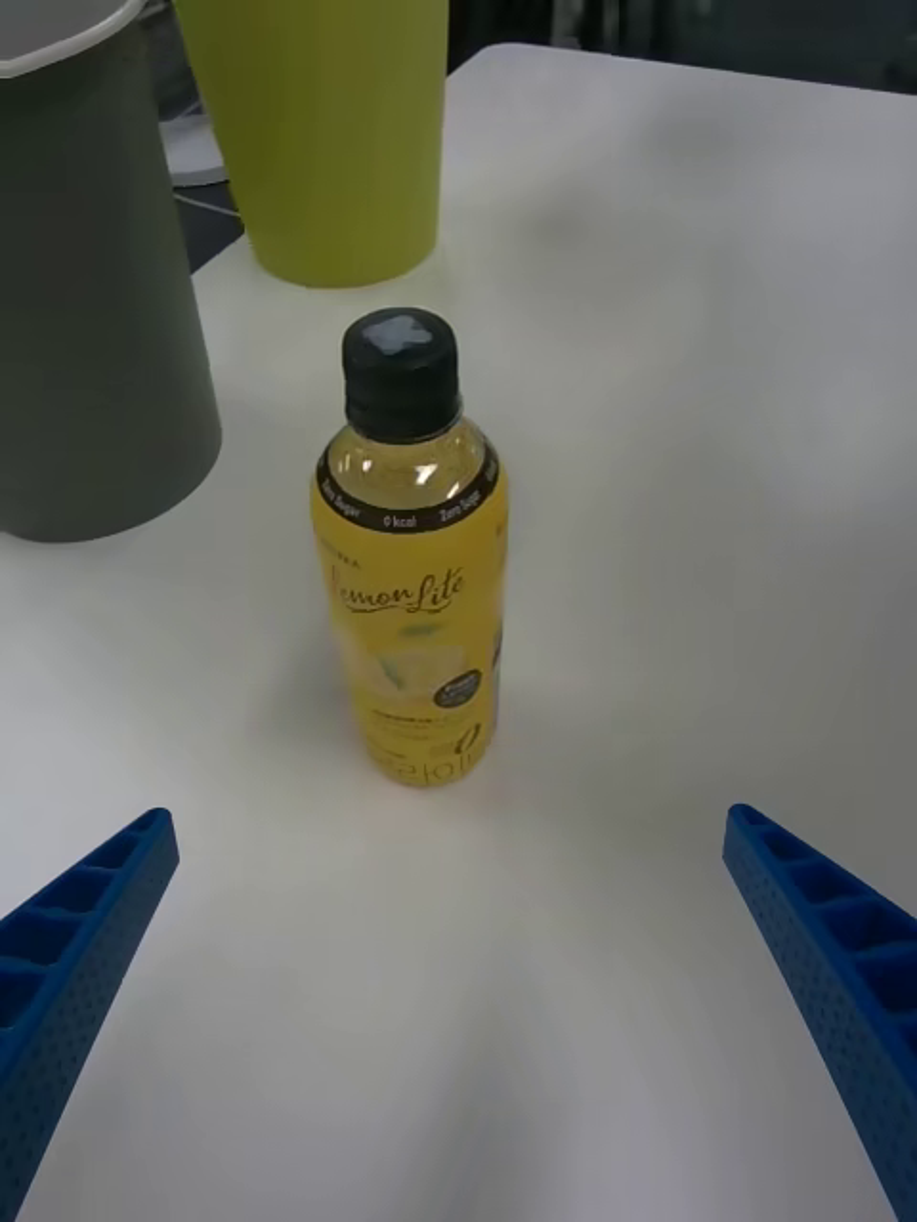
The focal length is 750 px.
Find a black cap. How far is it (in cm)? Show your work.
Pixel: (396, 375)
Endpoints: (398, 307), (404, 441)
Span in pixels = √((404 - 398)² + (441 - 307)²) = 134 px
Actual span ≈ 3.5 cm
Depth = focal length · actual span / span in pixels = 750 · 3.5 / 134 = 19.6 cm
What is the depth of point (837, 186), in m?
0.69
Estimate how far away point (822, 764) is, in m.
0.34
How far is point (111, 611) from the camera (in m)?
0.40
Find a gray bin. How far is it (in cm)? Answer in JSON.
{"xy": [106, 392], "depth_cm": 37.6}
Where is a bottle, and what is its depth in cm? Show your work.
Pixel: (409, 520)
Endpoints: (319, 547), (505, 547)
Span in pixels = 505 - 319 = 186 px
Actual span ≈ 5.7 cm
Depth = focal length · actual span / span in pixels = 750 · 5.7 / 186 = 23.0 cm
